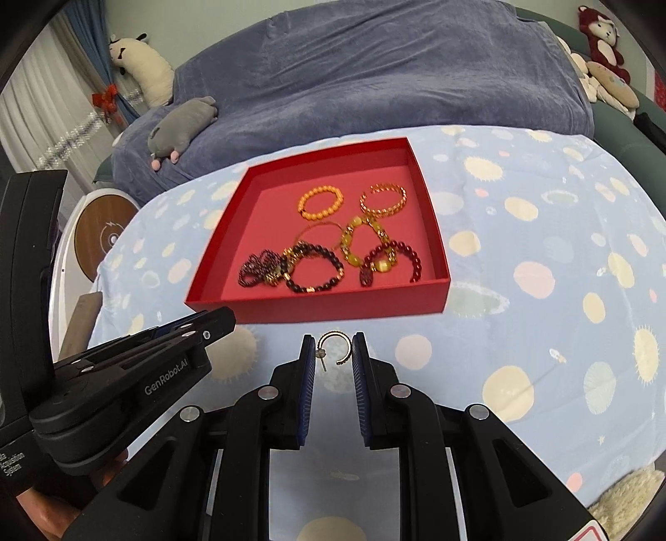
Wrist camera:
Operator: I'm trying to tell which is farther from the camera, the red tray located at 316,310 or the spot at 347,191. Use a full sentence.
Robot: For the red tray located at 316,310 versus the spot at 347,191, the deeper object is the spot at 347,191.
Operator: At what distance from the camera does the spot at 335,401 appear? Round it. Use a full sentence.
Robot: Looking through the camera, the spot at 335,401 is about 0.19 meters away.
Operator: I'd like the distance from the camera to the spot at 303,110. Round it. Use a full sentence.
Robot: The spot at 303,110 sits 0.78 meters from the camera.
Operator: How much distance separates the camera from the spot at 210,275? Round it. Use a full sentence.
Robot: Along the camera's viewing axis, the spot at 210,275 is 0.27 meters out.
